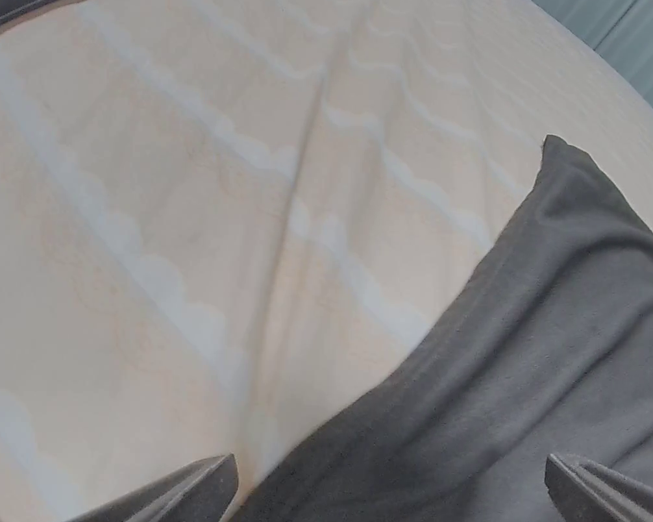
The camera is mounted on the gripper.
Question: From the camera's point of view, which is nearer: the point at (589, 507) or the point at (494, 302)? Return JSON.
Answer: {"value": "point at (589, 507)"}

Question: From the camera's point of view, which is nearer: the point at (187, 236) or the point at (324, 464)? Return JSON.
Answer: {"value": "point at (324, 464)"}

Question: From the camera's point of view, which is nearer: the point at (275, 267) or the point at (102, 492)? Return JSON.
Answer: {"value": "point at (102, 492)"}

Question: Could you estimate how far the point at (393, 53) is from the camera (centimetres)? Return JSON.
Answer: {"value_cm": 26.4}

